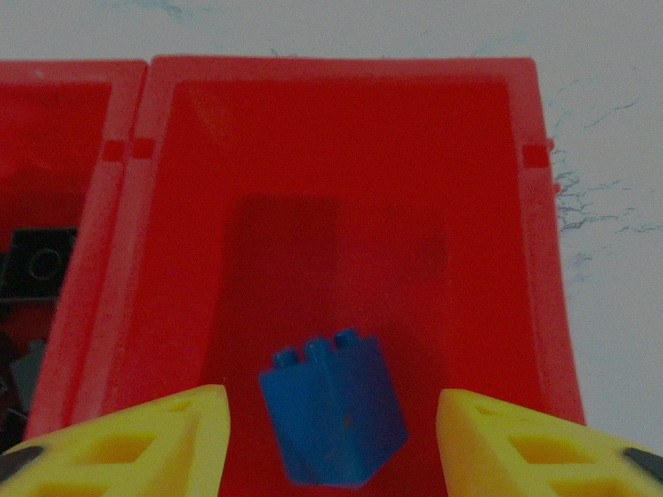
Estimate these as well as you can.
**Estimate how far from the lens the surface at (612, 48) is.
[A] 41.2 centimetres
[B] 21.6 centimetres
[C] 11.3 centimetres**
[B] 21.6 centimetres

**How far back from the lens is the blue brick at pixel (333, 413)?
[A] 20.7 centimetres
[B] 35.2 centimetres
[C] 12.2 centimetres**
[C] 12.2 centimetres

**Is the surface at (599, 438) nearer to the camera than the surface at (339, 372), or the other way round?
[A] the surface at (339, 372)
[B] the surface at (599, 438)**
[B] the surface at (599, 438)

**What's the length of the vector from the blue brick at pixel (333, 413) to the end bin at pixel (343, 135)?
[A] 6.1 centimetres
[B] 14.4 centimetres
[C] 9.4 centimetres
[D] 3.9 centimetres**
[C] 9.4 centimetres

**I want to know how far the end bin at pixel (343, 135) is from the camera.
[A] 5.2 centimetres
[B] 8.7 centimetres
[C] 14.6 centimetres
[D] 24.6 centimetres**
[C] 14.6 centimetres

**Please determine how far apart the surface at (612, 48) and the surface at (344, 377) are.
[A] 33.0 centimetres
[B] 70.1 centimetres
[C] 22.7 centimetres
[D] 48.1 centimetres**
[C] 22.7 centimetres

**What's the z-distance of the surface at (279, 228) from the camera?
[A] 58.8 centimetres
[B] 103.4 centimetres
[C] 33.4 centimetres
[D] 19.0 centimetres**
[D] 19.0 centimetres

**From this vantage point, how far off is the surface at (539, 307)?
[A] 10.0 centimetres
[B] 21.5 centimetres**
[A] 10.0 centimetres

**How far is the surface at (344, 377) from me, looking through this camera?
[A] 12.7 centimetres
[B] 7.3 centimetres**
[A] 12.7 centimetres

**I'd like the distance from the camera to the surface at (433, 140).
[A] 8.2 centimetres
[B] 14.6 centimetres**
[B] 14.6 centimetres

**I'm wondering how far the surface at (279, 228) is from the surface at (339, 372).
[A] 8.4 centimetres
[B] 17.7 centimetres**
[A] 8.4 centimetres

